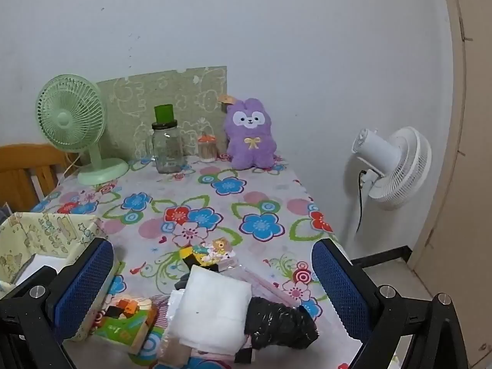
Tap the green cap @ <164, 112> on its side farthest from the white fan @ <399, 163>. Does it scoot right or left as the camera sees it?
Right.
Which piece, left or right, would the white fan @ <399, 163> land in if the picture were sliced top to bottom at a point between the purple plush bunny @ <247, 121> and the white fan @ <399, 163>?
Right.
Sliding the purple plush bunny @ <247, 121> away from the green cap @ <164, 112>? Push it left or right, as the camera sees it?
Right.
